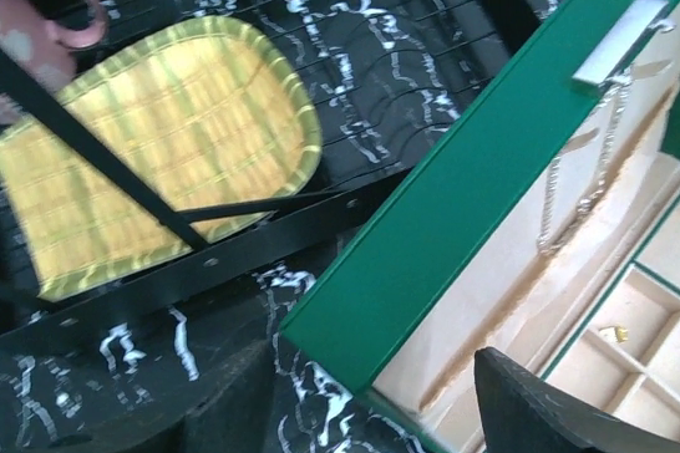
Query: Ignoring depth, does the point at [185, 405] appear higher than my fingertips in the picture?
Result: no
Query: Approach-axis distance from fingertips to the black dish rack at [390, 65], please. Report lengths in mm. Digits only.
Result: 317
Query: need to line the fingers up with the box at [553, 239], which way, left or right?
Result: right
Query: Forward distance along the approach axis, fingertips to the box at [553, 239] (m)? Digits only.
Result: 0.093
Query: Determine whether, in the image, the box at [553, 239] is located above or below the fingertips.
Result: above
